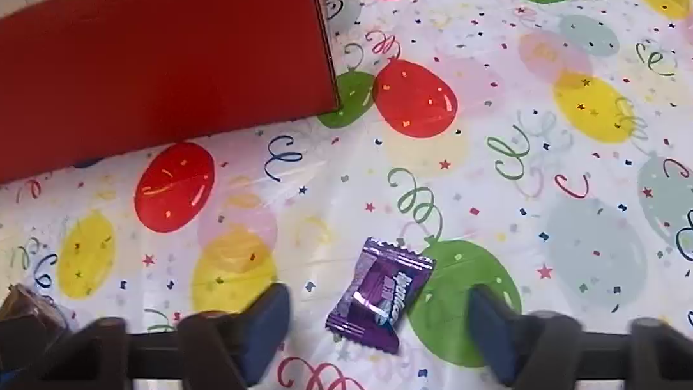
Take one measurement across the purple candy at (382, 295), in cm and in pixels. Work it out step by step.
Physical span ≈ 2.4 cm
Edge pixels: (350, 282), (409, 307)
Apparent span = √((409 - 350)² + (307 - 282)²) = 64 px
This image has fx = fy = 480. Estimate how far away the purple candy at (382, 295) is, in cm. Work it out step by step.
Depth = focal length · physical span / apparent span = 480 · 2.4 / 64 = 18.0 cm
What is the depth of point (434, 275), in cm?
18.5
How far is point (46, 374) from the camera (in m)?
0.062
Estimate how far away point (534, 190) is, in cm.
20.3
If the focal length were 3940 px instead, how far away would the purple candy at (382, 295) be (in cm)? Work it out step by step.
Depth = focal length · physical span / apparent span = 3940 · 2.4 / 64 = 147.8 cm
